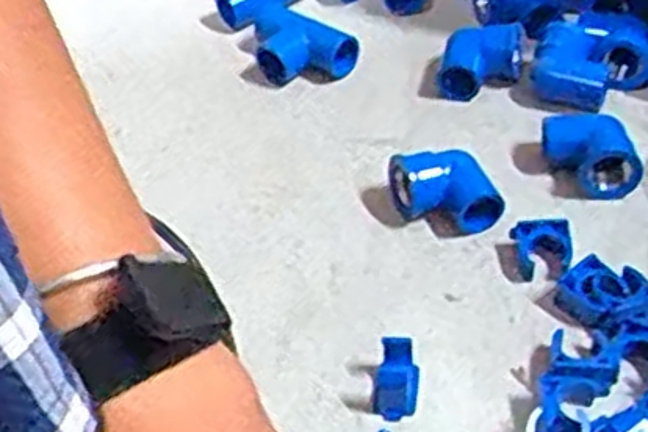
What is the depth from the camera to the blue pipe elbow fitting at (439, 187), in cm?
49.9
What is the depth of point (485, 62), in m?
0.560
